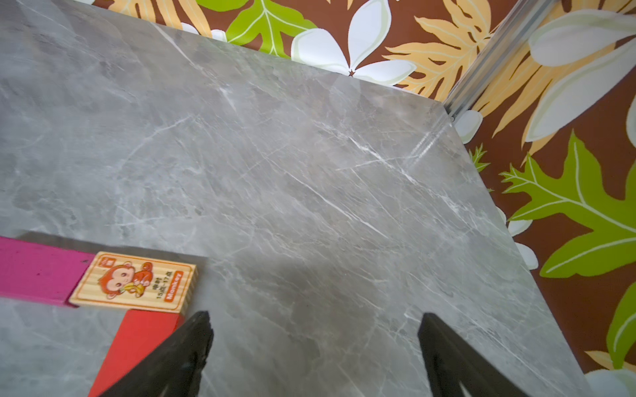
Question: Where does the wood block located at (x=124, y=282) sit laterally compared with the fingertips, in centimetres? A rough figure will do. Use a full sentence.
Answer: Centering the tool tip on the wood block located at (x=124, y=282) calls for a sideways translation of 12 cm to the left.

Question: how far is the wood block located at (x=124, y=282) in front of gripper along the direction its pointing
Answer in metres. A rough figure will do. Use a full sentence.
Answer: Only counting the approach direction, the wood block located at (x=124, y=282) is forward of the fingertip plane by 0.04 m.

